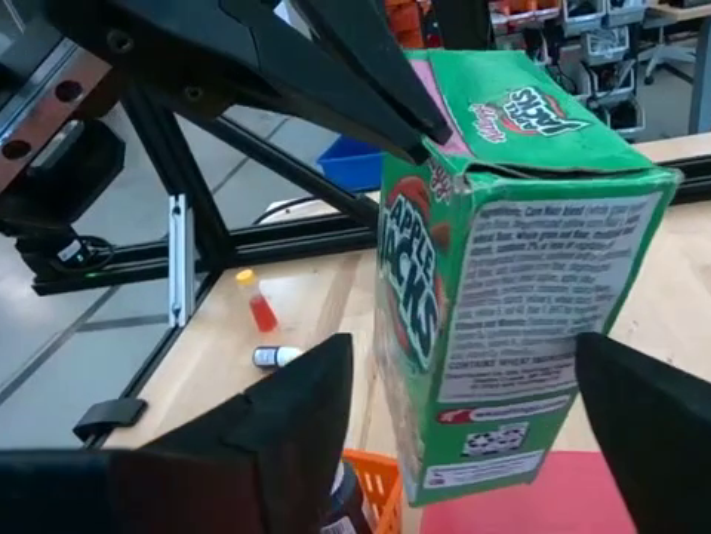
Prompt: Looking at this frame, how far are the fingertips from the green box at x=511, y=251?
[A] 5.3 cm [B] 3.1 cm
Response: [B]

